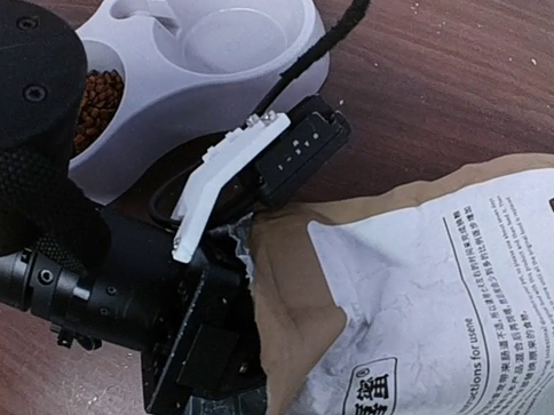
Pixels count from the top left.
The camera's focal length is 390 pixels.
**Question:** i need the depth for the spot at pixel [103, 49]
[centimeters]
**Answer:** The depth is 28.5 cm.

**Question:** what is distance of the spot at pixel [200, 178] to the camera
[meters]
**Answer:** About 0.150 m from the camera.

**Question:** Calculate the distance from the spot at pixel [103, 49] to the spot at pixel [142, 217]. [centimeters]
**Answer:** Best guess: 14.7 cm.

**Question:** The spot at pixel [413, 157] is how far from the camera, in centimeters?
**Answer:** The depth is 29.7 cm.

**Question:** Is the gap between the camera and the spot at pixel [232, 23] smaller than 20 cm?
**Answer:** No

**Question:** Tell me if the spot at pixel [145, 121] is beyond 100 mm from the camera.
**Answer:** Yes

